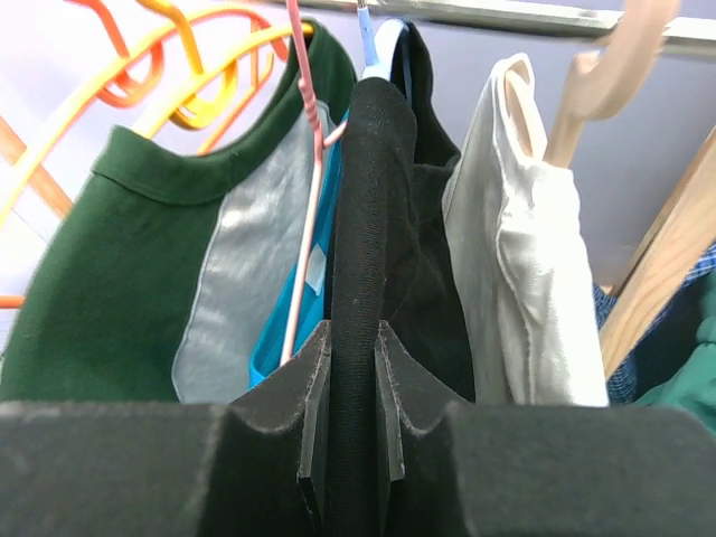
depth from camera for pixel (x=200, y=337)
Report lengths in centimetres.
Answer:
Close to 28.7 centimetres.
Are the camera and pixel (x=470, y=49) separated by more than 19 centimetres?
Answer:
Yes.
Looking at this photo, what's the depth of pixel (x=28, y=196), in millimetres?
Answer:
752 millimetres, roughly.
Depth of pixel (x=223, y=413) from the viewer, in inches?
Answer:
Around 1.5 inches.
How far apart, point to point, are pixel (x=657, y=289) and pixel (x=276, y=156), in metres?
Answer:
Roughly 0.235 metres in a straight line.
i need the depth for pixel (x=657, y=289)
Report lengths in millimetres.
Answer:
Somewhere near 194 millimetres.
